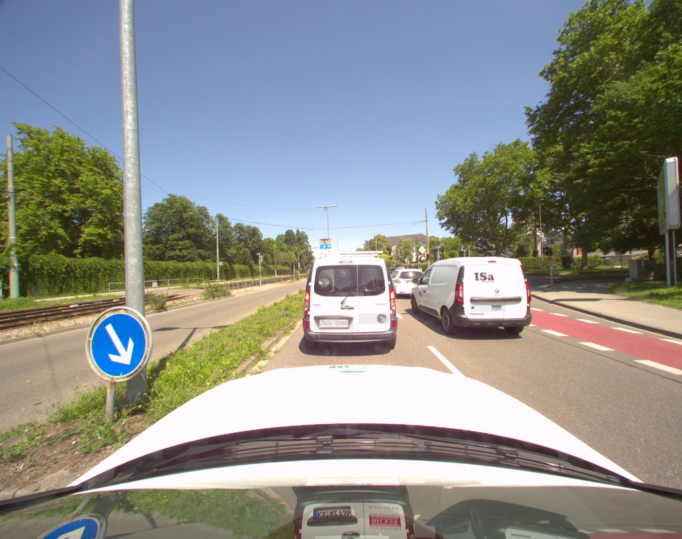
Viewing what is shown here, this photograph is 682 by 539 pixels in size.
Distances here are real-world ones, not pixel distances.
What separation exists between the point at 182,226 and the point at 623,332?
51493 millimetres

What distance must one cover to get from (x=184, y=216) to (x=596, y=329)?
4706 centimetres

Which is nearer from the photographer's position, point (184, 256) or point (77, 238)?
point (77, 238)

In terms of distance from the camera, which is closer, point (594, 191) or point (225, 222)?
point (594, 191)

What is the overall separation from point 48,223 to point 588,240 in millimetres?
46144

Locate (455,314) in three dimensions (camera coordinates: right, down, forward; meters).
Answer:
(2.36, 0.99, 5.48)

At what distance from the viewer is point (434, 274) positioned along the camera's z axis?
6924mm

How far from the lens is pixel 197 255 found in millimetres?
41095

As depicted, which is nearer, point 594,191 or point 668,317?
point 668,317

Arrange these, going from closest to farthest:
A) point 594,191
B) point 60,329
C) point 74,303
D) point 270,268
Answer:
point 60,329 < point 74,303 < point 594,191 < point 270,268

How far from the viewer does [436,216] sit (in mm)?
40534

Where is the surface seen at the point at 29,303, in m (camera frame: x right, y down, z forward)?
(-16.88, 1.88, 13.62)

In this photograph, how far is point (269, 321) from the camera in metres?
6.68

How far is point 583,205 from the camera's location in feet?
63.0

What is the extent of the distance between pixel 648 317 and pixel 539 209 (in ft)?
145

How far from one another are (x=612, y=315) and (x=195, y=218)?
46.1m

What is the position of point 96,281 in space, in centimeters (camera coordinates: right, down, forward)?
(-2154, 116, 2210)

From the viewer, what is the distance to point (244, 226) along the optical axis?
67640 mm

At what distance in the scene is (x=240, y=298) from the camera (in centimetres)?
1598

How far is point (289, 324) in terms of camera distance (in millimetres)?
6555

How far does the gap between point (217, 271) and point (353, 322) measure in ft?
142

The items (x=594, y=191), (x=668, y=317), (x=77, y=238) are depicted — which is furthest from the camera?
(x=77, y=238)

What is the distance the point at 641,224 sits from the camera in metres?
16.0
